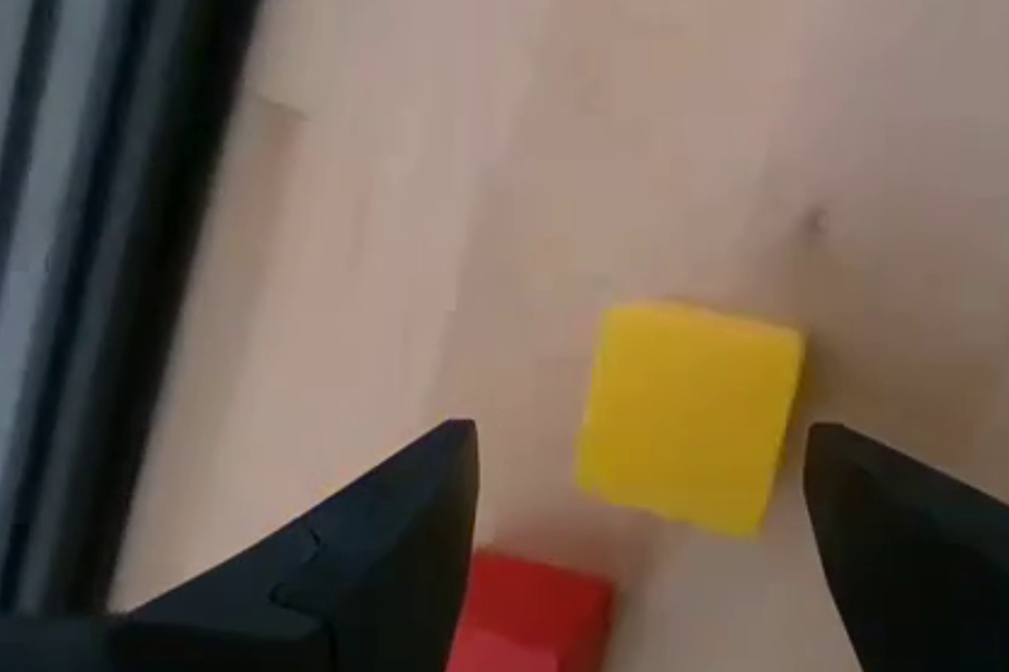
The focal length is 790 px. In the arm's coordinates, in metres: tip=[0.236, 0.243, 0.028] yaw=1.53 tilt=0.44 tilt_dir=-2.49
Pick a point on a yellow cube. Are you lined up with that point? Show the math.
Yellow cube: at (694, 418)
Where the gripper would land: (656, 461)
Gap right in the image ≈ 0.006 m
Gap up in the image ≈ 0.006 m
Image right, in the arm's axes = (cos(yaw), sin(yaw)) = (cos(1.53), sin(1.53)) = (0.041, 0.999)
Image up, in the arm's axes = (-sin(yaw), cos(yaw)) = (-0.999, 0.041)
Move = gap right · image right + gap up · image up = 0.006 · (0.041, 0.999) + 0.006 · (-0.999, 0.041) = (-0.006, 0.006) m
Target = tip + move = (0.236, 0.243) + (-0.006, 0.006) = (0.230, 0.249) m
Distance to move = √((-0.006)² + 0.006²) = 0.008 m
Lined up (within 0.02 m)? 0.008 < 0.02, so yes
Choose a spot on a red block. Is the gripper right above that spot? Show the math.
Red block: at (517, 658)
Where the gripper would land: (656, 461)
Gap right in the image ≈ -0.024 m
Gap up in the image ≈ -0.034 m
Image right, in the arm's axes = (cos(yaw), sin(yaw)) = (cos(1.53), sin(1.53)) = (0.041, 0.999)
Image up, in the arm's axes = (-sin(yaw), cos(yaw)) = (-0.999, 0.041)
Move = gap right · image right + gap up · image up = -0.024 · (0.041, 0.999) + (-0.034) · (-0.999, 0.041) = (0.033, -0.025) m
Target = tip + move = (0.236, 0.243) + (0.033, -0.025) = (0.269, 0.218) m
Distance to move = √(0.033² + (-0.025)²) = 0.041 m
Lined up (within 0.02 m)? 0.041 ≥ 0.02, so no
